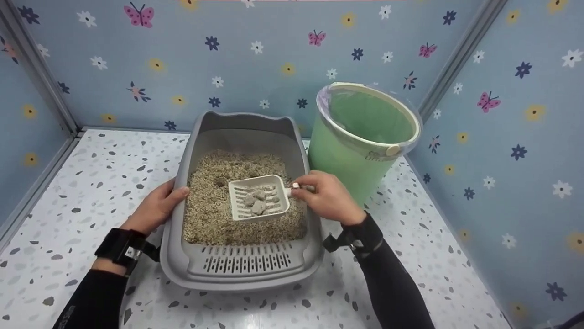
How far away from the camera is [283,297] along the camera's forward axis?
1.716ft

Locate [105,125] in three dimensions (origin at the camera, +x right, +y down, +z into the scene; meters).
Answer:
(-0.633, -0.138, 0.789)

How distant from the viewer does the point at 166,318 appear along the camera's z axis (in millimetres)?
458

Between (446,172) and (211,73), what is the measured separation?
33.44 inches

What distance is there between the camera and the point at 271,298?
51.7 cm

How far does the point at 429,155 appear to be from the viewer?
92.4 cm

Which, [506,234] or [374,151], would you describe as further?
[506,234]

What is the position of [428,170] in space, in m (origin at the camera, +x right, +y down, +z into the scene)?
(0.501, 0.011, 0.928)

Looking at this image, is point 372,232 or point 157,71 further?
point 157,71

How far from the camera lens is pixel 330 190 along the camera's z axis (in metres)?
0.45

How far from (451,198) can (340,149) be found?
1.744 ft

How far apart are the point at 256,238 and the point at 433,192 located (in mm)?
692

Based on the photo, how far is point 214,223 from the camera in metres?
0.58

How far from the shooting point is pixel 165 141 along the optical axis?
30.42 inches

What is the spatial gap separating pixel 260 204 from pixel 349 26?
57.8 cm

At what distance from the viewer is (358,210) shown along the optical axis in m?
0.45

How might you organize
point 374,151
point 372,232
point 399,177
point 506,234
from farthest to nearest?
point 399,177
point 506,234
point 374,151
point 372,232

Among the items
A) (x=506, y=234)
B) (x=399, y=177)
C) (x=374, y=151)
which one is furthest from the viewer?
(x=399, y=177)

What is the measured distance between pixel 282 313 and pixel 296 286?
0.06 meters

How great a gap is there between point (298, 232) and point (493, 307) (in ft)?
1.71

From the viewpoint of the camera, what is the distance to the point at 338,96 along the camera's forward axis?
0.68 meters

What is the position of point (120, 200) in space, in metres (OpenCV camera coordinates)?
(-0.450, 0.083, 0.606)
